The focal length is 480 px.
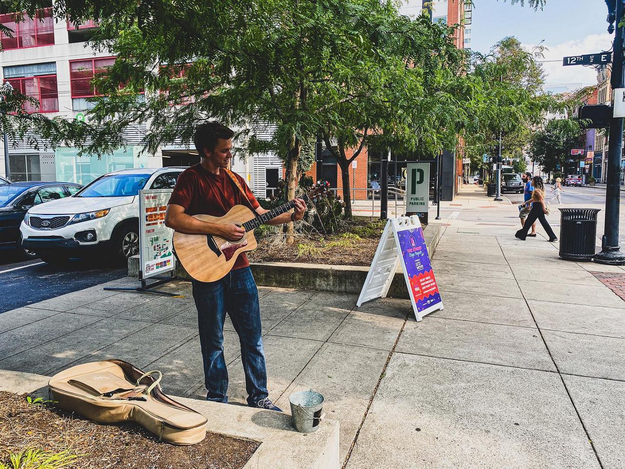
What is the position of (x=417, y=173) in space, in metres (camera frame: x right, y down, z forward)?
(2.44, -1.41, 11.05)

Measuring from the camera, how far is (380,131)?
11258 mm

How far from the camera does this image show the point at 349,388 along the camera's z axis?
153 inches

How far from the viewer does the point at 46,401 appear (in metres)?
2.75

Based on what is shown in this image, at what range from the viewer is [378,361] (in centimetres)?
443

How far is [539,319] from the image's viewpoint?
5668mm

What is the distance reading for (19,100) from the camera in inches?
153

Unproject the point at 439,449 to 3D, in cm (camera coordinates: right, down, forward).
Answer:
(81, 137, 304)

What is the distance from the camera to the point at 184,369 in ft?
14.0

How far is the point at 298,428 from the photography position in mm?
2545

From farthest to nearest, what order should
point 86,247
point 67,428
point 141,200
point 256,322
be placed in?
point 86,247
point 141,200
point 256,322
point 67,428

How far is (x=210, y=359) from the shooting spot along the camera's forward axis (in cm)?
334

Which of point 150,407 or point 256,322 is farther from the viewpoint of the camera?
point 256,322

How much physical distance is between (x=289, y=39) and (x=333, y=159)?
85.3ft

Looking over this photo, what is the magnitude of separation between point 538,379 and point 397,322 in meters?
1.80

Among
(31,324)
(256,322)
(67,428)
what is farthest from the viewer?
(31,324)

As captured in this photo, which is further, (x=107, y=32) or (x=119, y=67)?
(x=119, y=67)

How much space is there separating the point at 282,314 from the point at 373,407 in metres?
2.46

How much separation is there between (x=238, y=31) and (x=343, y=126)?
4.04 metres

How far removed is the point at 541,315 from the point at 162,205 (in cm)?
554

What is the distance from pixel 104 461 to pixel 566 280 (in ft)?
24.5

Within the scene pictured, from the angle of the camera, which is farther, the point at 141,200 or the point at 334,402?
the point at 141,200

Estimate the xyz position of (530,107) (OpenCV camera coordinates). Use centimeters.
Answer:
(522, -305, 1142)
